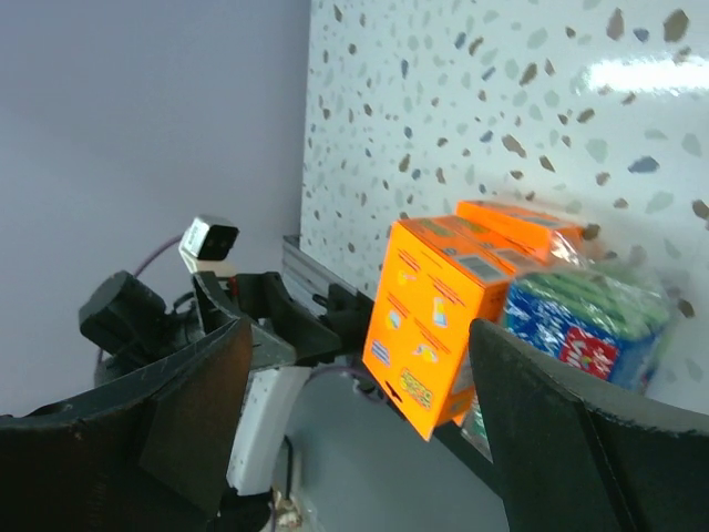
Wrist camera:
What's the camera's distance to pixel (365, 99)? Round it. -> 58cm.
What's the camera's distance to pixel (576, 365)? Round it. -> 24cm.
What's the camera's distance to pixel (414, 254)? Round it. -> 33cm.
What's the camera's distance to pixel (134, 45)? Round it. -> 60cm.
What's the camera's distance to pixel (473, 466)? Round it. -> 48cm.
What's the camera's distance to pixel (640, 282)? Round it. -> 32cm.
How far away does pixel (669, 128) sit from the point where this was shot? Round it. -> 29cm.
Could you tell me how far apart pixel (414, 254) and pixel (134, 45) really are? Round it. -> 54cm.
